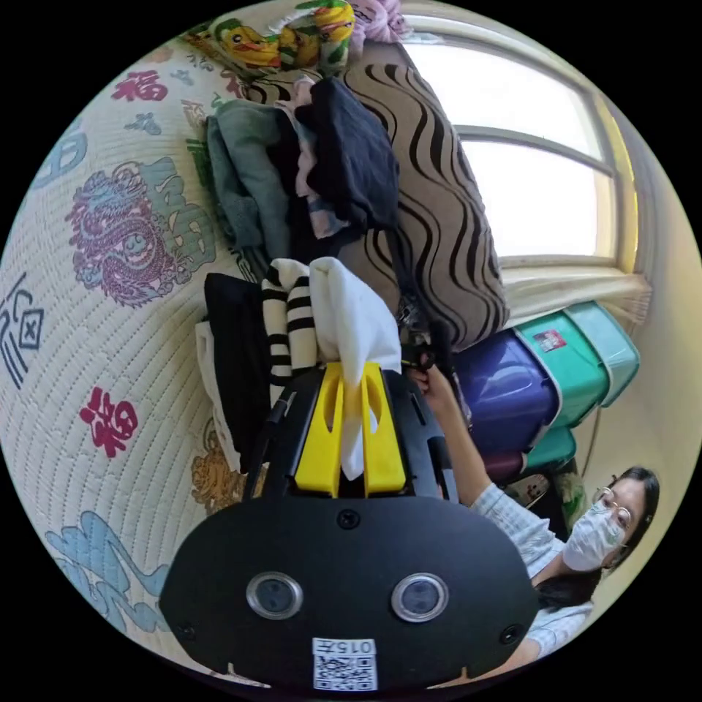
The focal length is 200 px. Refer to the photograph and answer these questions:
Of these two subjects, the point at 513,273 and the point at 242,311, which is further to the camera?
the point at 513,273

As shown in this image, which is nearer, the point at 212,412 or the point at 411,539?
the point at 411,539

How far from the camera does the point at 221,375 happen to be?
0.185 m

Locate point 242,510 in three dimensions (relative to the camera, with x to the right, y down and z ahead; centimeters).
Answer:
(-3.3, 4.5, 4.5)

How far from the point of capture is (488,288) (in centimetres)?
65.2

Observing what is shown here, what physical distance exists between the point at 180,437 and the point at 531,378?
3.153 ft

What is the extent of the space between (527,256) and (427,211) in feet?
3.237

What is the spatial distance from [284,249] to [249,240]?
71 millimetres

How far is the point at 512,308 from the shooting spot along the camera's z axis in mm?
803

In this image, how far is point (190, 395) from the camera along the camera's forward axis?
183mm

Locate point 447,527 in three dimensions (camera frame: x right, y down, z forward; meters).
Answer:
(0.025, 0.047, 0.042)

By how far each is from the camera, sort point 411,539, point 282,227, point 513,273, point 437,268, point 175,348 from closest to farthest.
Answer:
point 411,539 < point 175,348 < point 282,227 < point 437,268 < point 513,273

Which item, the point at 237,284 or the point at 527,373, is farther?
the point at 527,373

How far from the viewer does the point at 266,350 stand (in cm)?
17.7

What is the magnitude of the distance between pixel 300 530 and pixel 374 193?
0.424 metres

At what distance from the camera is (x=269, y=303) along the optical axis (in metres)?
0.163

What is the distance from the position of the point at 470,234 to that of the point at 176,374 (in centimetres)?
81.8

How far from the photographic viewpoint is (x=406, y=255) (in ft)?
2.056

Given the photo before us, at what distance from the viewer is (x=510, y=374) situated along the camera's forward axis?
661 mm

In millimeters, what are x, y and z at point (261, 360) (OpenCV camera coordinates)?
(-87, 2, 177)

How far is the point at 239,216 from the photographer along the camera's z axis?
0.762 feet

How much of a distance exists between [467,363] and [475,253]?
17.20 inches

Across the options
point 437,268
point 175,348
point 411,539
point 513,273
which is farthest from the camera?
point 513,273
